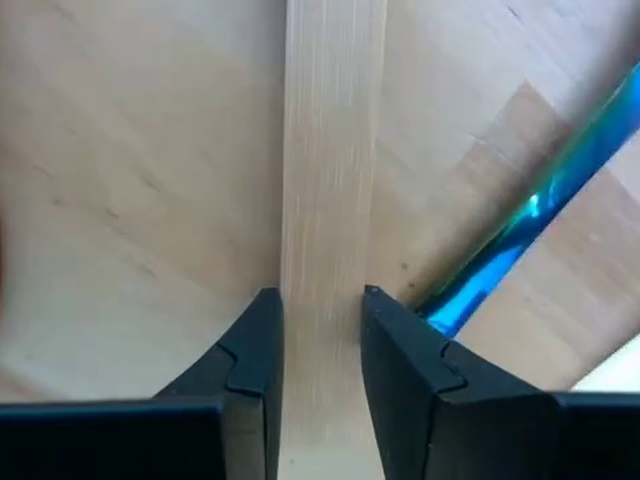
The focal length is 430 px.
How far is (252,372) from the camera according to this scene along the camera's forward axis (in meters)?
0.07

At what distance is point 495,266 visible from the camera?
0.12 metres

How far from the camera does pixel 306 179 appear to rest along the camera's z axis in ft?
0.33

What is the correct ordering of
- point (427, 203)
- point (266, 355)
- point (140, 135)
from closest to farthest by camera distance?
point (266, 355)
point (140, 135)
point (427, 203)

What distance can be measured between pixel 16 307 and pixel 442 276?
107 mm

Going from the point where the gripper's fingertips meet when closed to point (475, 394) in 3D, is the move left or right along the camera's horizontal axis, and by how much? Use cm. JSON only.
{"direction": "right", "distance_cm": 1.9}

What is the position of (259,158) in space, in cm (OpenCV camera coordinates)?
(-1.4, -1.9, 10.1)

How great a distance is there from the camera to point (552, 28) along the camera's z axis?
0.11m

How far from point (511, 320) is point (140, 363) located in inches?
4.11

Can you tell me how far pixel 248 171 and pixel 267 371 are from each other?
5.1 centimetres

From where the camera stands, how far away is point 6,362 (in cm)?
9.9

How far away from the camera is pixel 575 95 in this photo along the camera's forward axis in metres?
0.12

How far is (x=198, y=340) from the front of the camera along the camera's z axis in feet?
0.36

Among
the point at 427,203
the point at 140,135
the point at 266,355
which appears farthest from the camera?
the point at 427,203

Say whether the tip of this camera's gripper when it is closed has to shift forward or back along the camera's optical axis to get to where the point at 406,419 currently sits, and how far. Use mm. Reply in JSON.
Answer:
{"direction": "back", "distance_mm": 32}

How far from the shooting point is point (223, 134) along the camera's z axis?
0.10m

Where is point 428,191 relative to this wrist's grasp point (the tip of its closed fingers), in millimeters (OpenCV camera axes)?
(25, -30, 4)

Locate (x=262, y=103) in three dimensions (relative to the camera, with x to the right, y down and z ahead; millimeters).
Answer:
(-13, -31, 98)

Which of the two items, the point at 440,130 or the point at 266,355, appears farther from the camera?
the point at 440,130

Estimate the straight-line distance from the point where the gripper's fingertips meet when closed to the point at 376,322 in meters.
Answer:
0.02

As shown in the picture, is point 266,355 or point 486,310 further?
point 486,310

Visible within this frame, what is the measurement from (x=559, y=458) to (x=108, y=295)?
0.308 feet

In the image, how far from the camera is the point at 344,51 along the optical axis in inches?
3.74

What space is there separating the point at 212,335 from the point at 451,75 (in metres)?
0.09

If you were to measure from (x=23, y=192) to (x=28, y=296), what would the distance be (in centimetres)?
2.5

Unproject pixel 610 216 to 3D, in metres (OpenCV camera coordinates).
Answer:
(0.082, -0.007, 0.129)

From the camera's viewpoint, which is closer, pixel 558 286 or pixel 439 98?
pixel 439 98
